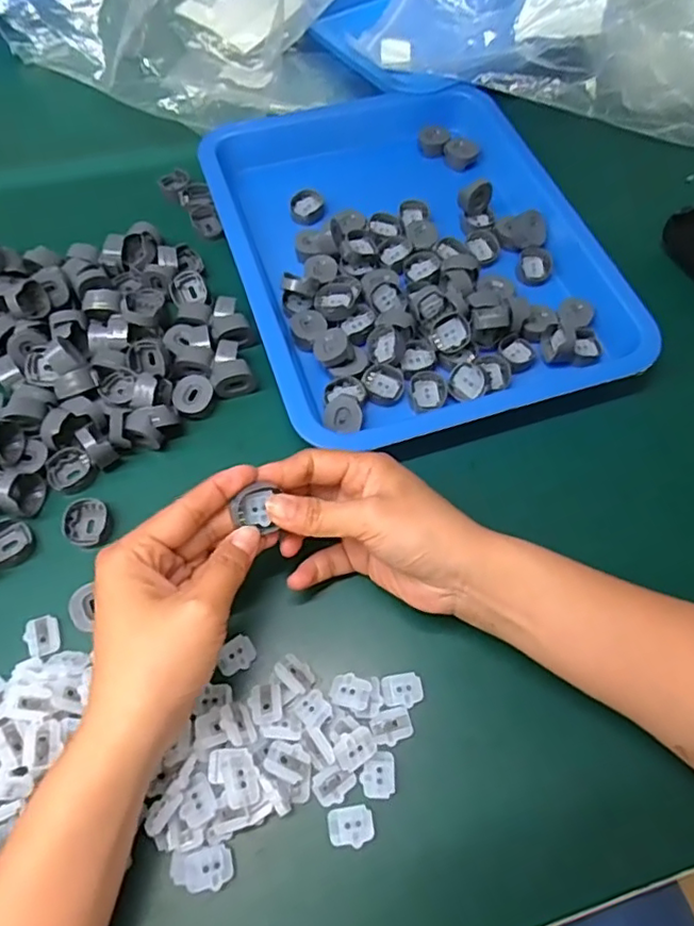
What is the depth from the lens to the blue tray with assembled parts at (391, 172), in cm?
46.4
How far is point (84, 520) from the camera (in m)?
0.358
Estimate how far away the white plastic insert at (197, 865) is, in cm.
28.7
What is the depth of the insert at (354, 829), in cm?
29.7
